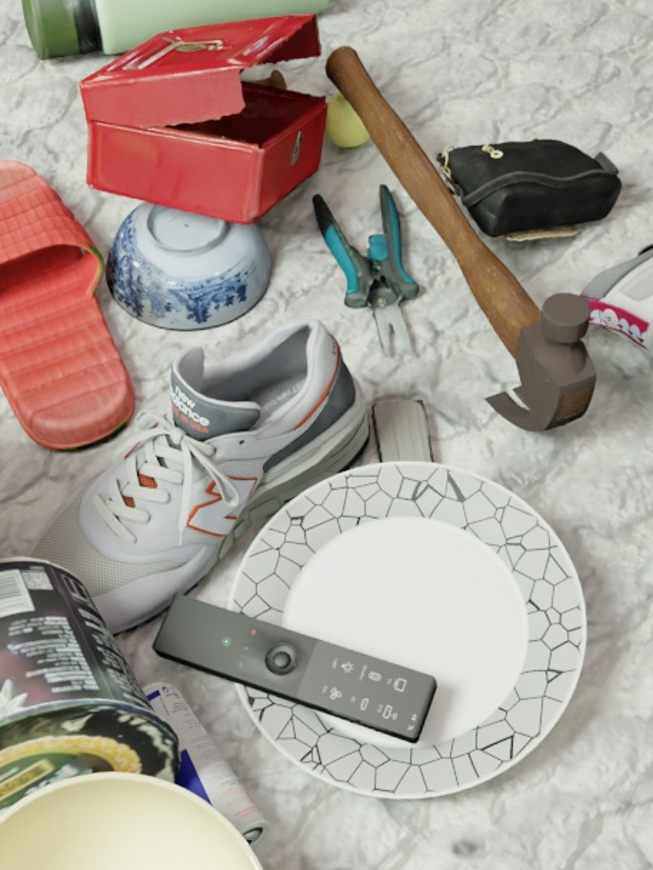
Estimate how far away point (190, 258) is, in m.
0.850
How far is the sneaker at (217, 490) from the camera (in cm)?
72.7
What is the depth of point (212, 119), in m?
0.818
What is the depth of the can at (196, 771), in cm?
67.1
